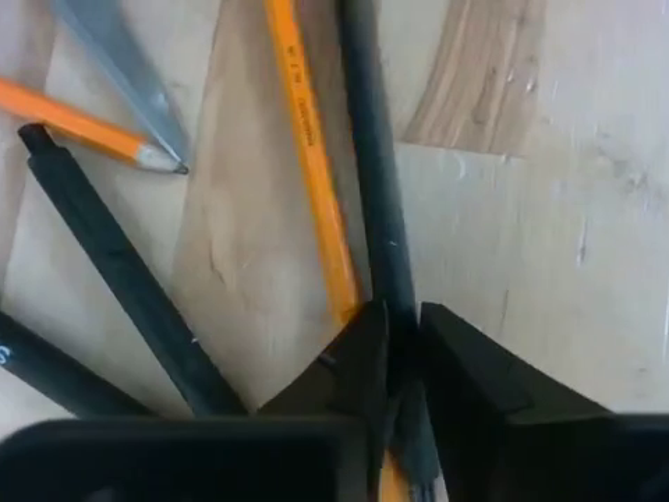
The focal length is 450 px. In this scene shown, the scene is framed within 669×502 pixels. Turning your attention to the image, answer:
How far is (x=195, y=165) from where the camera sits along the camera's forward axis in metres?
0.091

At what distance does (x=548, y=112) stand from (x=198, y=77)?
0.070 meters

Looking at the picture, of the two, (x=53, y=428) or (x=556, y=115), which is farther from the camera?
(x=556, y=115)

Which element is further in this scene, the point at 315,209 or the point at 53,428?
the point at 315,209

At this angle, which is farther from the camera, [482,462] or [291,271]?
[291,271]

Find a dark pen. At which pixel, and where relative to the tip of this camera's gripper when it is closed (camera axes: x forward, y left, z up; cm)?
(374, 166), offset (-2.1, 1.1, 3.4)

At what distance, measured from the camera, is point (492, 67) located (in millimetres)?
89

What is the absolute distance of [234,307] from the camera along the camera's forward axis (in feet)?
0.296

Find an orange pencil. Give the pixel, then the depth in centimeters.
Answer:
[307, 166], 8.7 centimeters

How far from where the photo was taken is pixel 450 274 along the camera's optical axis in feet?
0.290

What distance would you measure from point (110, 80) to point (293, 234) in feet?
0.156

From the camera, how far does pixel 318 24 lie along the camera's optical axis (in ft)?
0.310

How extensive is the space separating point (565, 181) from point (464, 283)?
0.093ft

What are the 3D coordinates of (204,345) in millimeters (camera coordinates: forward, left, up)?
(91, 25, -18)

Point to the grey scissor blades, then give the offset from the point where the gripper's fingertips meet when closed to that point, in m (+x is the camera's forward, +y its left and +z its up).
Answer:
(119,70), offset (-0.016, 0.061, 0.054)

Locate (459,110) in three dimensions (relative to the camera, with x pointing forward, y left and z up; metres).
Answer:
(0.089, -0.025, 0.028)

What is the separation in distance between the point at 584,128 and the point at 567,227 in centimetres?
2.0

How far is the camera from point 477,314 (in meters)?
0.088

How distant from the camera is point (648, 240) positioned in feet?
0.278

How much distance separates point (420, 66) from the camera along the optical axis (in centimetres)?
9.0
